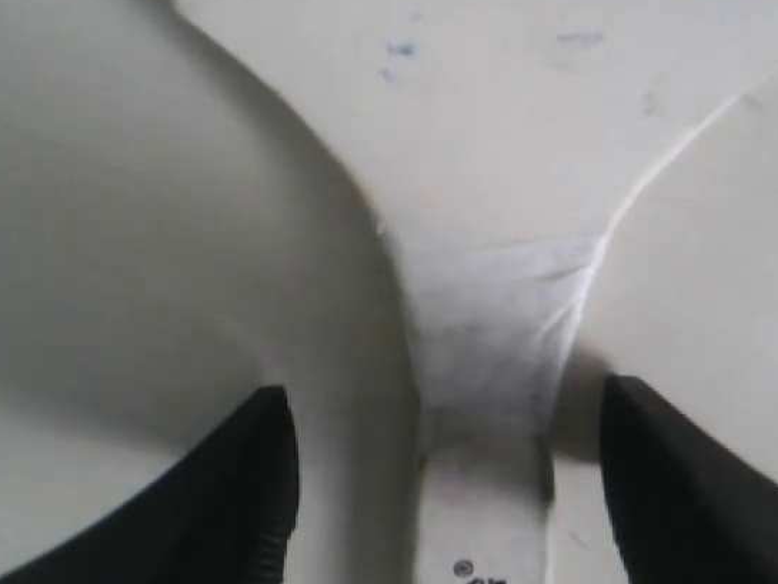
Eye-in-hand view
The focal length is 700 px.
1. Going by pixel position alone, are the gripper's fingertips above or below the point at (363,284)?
below
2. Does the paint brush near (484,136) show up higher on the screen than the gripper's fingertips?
yes
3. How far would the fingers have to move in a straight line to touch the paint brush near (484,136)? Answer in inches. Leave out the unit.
2.0
